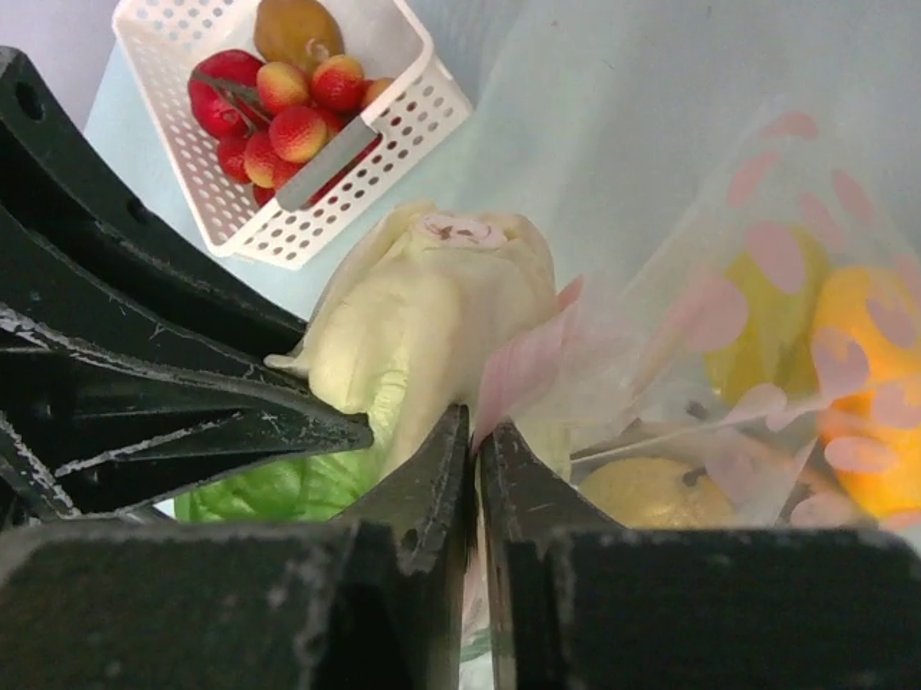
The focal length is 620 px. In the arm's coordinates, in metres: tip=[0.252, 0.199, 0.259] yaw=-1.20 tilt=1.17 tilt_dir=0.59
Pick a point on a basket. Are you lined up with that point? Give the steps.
Basket: at (422, 101)
Spot straight below the gripper: (666, 462)
Offset right in the image ≈ -0.132 m
Offset up in the image ≈ 0.239 m
Image right, in the arm's axes = (cos(yaw), sin(yaw)) = (cos(-1.20), sin(-1.20)) = (0.362, -0.932)
Image up, in the arm's axes = (-sin(yaw), cos(yaw)) = (0.932, 0.362)
Move = offset right × image right + offset up × image up = -0.132 × (0.362, -0.932) + 0.239 × (0.932, 0.362) = (0.175, 0.210) m
Goal = tip + move = (0.252, 0.199) + (0.175, 0.210) = (0.427, 0.409) m
Distance to move = √(0.175² + 0.210²) = 0.273 m
Lined up (within 0.02 m)? 0.273 ≥ 0.02, so no
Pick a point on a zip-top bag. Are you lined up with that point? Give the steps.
Zip-top bag: at (782, 259)
Spot straight below the gripper: (666, 462)
Offset right in the image ≈ 0.071 m
Offset up in the image ≈ 0.108 m
Image right, in the arm's axes = (cos(yaw), sin(yaw)) = (cos(-1.20), sin(-1.20)) = (0.362, -0.932)
Image up, in the arm's axes = (-sin(yaw), cos(yaw)) = (0.932, 0.362)
Move = offset right × image right + offset up × image up = 0.071 × (0.362, -0.932) + 0.108 × (0.932, 0.362) = (0.126, -0.027) m
Goal = tip + move = (0.252, 0.199) + (0.126, -0.027) = (0.378, 0.172) m
Distance to move = √(0.126² + (-0.027)²) = 0.129 m
Lined up (within 0.02 m)? 0.129 ≥ 0.02, so no
